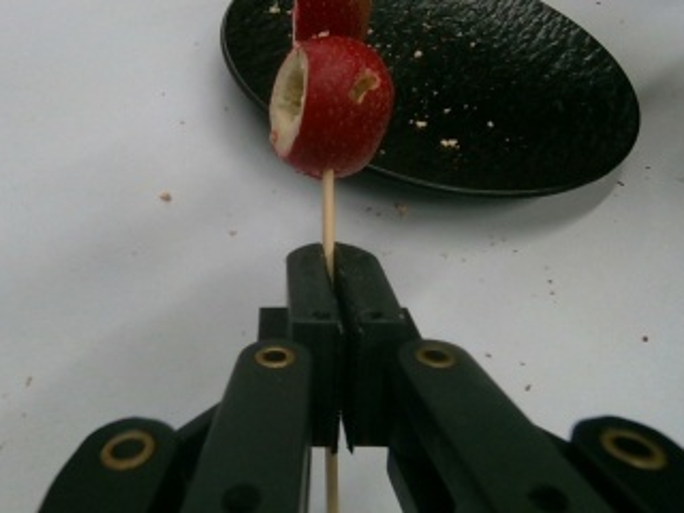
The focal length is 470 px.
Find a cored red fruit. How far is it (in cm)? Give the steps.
Pixel: (332, 99)
Edge pixels: (331, 37), (331, 169)
Apparent size = 169 - 37 = 132 px
Actual size: about 2.3 cm
Depth = focal length * actual size / apparent size = 470 * 2.3 / 132 = 8.2 cm
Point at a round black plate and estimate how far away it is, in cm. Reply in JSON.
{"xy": [514, 122], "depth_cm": 22.4}
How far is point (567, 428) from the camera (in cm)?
14.6
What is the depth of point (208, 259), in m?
0.17
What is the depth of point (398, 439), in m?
0.07
